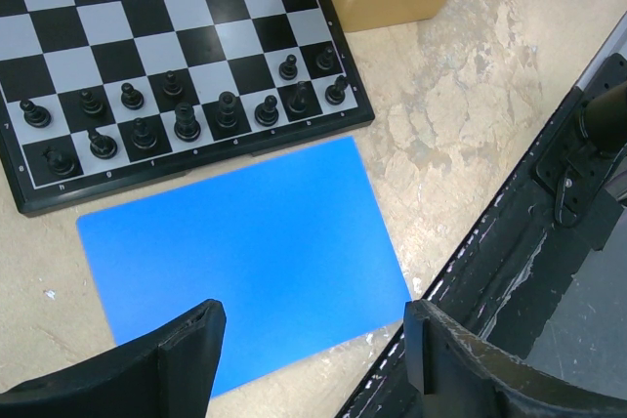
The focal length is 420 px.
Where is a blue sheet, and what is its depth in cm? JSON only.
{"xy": [264, 239], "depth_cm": 33.6}
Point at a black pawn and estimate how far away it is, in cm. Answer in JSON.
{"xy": [37, 116], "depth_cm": 28.7}
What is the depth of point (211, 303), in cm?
13.8
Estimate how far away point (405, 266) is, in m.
0.376
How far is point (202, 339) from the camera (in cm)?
12.2
